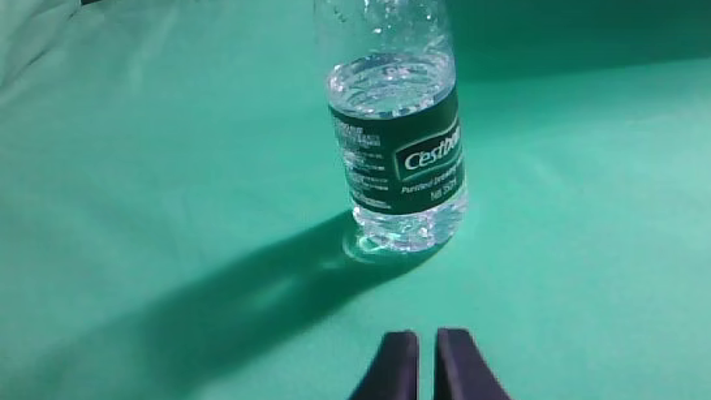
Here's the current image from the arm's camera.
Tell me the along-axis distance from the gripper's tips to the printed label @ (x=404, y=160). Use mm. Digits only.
165
